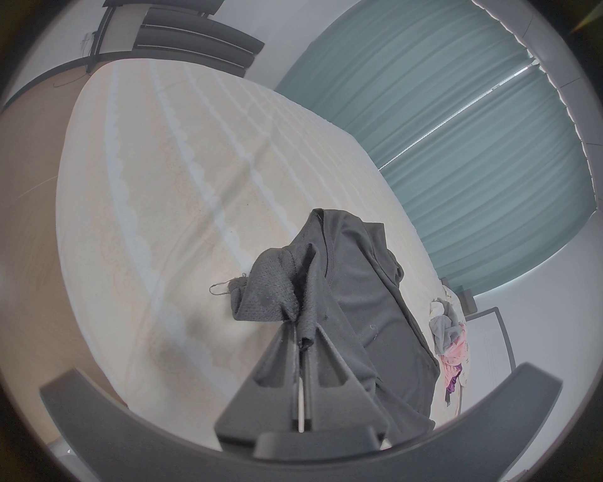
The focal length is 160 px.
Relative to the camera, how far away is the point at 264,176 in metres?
0.213

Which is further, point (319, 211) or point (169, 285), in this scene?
point (319, 211)

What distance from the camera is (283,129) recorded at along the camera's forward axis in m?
0.329

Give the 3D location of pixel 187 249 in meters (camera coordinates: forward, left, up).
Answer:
(0.112, 0.090, -0.007)

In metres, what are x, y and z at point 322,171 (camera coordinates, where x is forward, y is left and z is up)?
(0.347, -0.048, 0.154)

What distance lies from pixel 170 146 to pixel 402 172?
164.2 centimetres

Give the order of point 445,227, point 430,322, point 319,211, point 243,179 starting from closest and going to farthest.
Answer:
point 243,179 → point 319,211 → point 430,322 → point 445,227

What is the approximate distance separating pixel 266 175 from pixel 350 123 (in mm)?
1673

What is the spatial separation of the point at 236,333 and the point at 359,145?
4.427 ft

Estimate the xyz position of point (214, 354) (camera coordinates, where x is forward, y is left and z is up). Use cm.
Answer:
(9.2, 6.1, -8.0)

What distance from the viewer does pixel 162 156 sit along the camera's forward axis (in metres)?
0.122

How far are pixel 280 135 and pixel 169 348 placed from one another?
1.226 feet

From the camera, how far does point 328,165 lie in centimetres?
39.3

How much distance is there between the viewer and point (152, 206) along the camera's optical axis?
104mm

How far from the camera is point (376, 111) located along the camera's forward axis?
1.194 meters

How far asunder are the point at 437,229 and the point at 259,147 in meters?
1.684

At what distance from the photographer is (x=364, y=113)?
1.263m

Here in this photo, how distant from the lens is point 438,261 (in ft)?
4.395

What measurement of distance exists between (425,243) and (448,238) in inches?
9.13

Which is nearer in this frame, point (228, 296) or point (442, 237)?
point (228, 296)

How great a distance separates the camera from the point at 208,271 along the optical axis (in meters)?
0.118

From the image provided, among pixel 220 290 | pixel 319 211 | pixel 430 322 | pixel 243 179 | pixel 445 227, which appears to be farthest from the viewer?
pixel 445 227

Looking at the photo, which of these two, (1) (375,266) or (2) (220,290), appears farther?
(1) (375,266)
